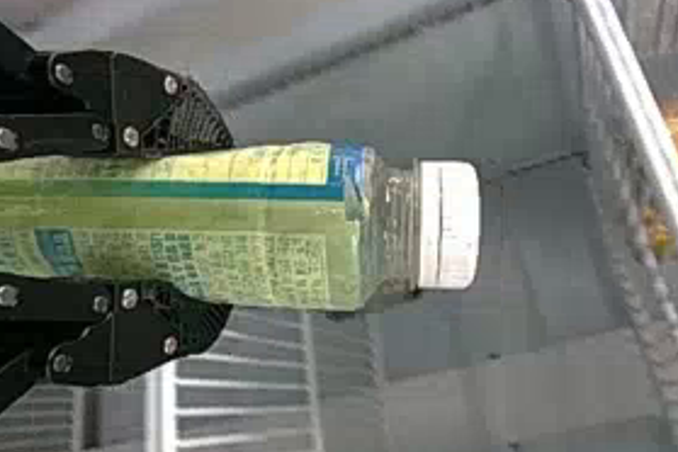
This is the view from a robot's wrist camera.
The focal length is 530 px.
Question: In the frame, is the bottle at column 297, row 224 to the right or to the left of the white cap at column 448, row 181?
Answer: left

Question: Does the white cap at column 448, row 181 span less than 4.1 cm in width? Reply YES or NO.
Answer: YES

